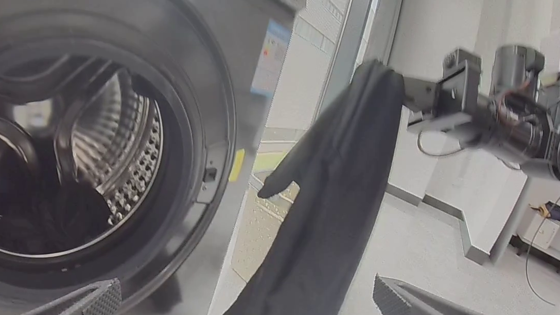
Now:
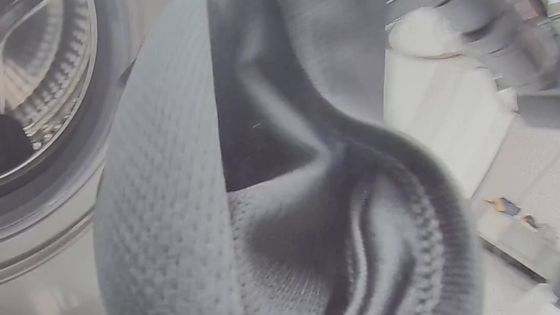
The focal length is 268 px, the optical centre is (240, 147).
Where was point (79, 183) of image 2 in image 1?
[162, 243]
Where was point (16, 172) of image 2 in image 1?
[108, 236]
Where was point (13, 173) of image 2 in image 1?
[105, 237]
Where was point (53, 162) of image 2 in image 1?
[139, 226]
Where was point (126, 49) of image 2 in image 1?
[194, 140]
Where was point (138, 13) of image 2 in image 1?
[200, 113]
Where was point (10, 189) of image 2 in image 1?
[106, 251]
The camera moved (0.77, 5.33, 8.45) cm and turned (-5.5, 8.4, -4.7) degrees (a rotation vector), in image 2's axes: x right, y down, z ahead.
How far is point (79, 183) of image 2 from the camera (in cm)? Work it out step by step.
Match in image 1: (162, 243)
Lens distortion: too large to triangulate
Depth by eye ≈ 28.4 cm
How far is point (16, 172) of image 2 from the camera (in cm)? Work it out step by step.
Match in image 1: (108, 236)
Lens distortion: too large to triangulate
Depth by eye ≈ 27.3 cm
